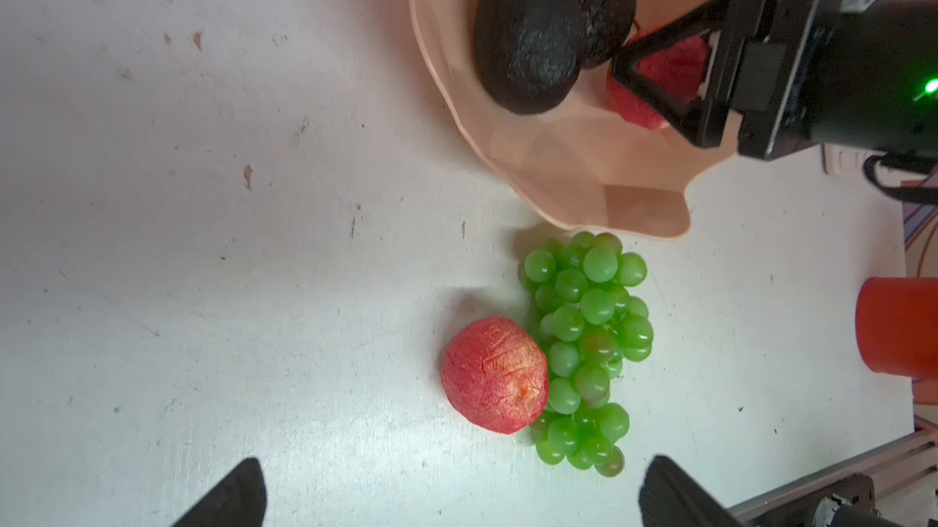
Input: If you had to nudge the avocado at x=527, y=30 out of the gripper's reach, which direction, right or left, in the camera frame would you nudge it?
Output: right
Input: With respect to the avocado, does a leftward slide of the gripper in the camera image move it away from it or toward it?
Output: away from it
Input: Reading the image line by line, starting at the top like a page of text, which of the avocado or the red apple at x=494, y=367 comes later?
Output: the red apple
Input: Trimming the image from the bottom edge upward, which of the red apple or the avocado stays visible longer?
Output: the avocado
